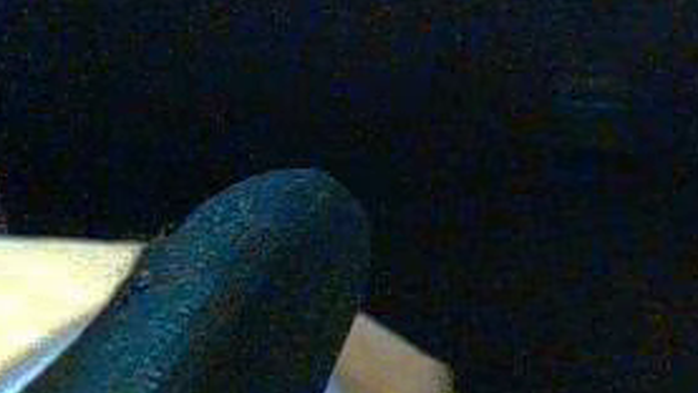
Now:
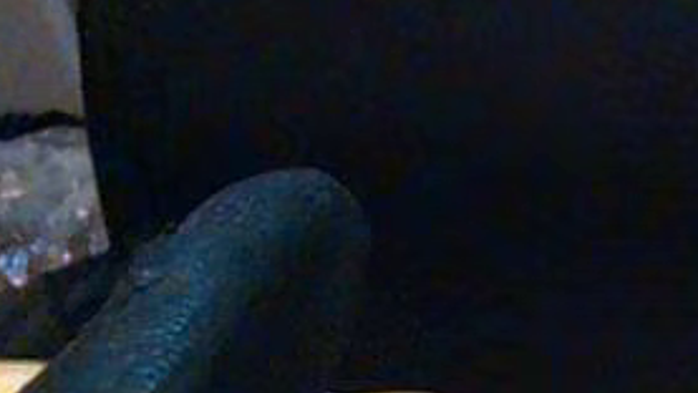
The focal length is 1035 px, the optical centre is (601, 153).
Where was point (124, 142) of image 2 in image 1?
[5, 129]
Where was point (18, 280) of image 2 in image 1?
out of view
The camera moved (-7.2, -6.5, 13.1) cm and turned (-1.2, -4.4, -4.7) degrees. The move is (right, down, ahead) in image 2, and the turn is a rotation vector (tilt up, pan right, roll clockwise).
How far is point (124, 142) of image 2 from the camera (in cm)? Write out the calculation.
In image 1: (5, 129)
Lens distortion: small
Without the rotation = (5, 129) rotated by (1.2, 4.4, 4.7) degrees = (110, 65)
Shift in y = 65 - 142 = -77 px
Pixels from centre = 65 - 153 = -88 px
Depth = (focal length × move down - pixels from centre × move ahead) / shift = (1035 × (-6.5) - (-88) × 13.1) / (-77) = (-6727.5 - (-1152.8)) / (-77) = -5574.7 / (-77) = 72.4 cm
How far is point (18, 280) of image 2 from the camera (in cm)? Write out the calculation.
In image 1: out of view, so can't triangulate
Depth by eye ≈ 86.6 cm
